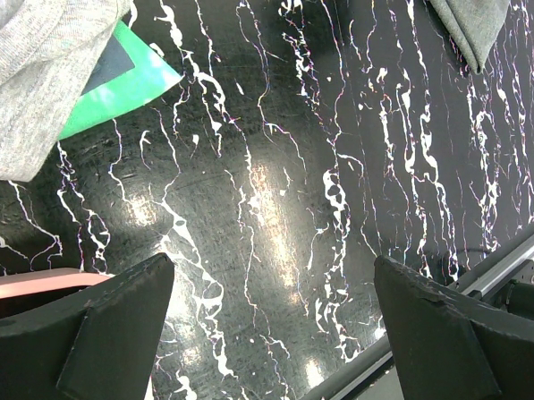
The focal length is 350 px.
Operator question: is the cloth at (49, 42) to the gripper's left in this view? Yes.
In the direction the gripper is pointing, how far off is the cloth at (49, 42)? ~9.1 cm.
